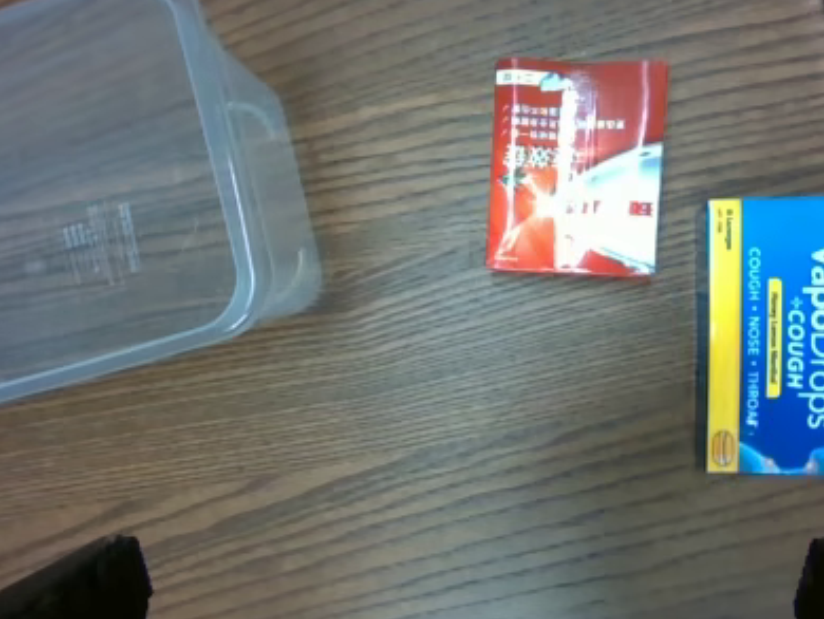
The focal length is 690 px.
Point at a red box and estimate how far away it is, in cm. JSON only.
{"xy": [579, 113], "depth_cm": 28.1}
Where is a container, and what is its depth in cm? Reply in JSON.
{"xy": [53, 220], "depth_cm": 35.1}
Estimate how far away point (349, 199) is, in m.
0.328
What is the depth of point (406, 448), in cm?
32.8
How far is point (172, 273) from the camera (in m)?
0.343
